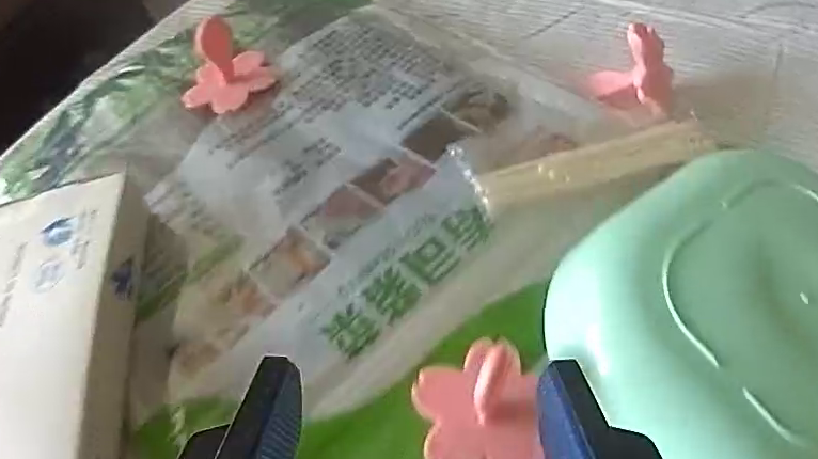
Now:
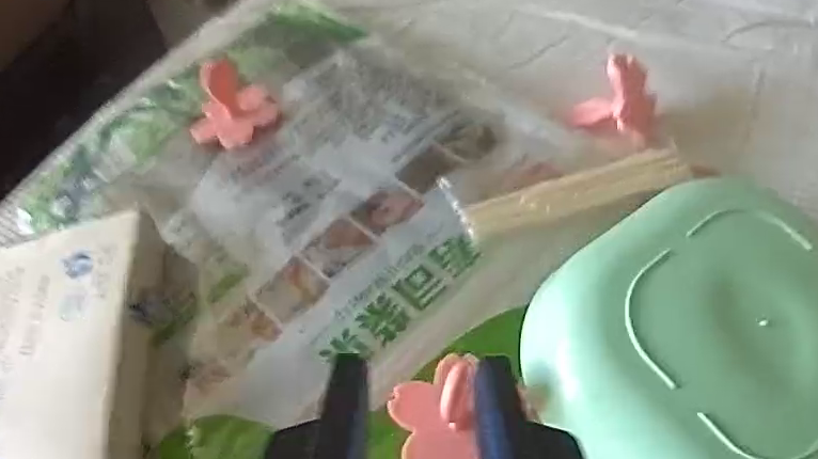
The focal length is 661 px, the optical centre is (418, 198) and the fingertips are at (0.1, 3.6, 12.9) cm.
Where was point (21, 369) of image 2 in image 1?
out of view
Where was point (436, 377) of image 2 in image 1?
[467, 363]
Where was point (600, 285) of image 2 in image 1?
[635, 257]
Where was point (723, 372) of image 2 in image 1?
[767, 349]
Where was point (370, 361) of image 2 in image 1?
[375, 340]
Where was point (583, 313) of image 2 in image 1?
[617, 287]
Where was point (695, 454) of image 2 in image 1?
[743, 436]
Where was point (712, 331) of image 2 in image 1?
[754, 306]
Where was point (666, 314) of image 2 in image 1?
[706, 288]
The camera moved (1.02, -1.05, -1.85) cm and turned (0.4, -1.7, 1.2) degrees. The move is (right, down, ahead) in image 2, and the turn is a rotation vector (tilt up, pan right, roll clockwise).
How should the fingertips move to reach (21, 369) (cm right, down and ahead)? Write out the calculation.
In image 1: out of view, so can't triangulate
Estimated depth: about 21.6 cm
Right of the camera: about -15.3 cm
Down from the camera: about 6.6 cm
From the fingertips = (right, down, depth) - fingertips = (-15.3, 6.6, 21.6) - (0.1, 3.6, 12.9) = (-15.4, 3.0, 8.7) cm
If I closed now, would that point be between the fingertips? no
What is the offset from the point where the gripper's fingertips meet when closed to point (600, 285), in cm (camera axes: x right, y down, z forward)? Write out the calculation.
In image 1: (635, 257)
Lens distortion: small
Without the rotation = (635, 257) rotated by (-0.4, 1.7, -1.2) degrees = (658, 257)
Shift in x = 658 - 600 = 58 px
Pixels from centre = 658 - 418 = 240 px
Depth = (focal length * move right - pixels from centre * move ahead) / shift = (661 * 1.02 - 240 * (-1.85)) / 58 = (674.22 - (-444)) / 58 = 1118.22 / 58 = 19.3 cm
Right of the camera: about 5.5 cm
Down from the camera: about 2.6 cm
From the fingertips = (right, down, depth) - fingertips = (5.5, 2.6, 19.3) - (0.1, 3.6, 12.9) = (5.4, -1.0, 6.4) cm
If I closed now, would that point be between the fingertips? no
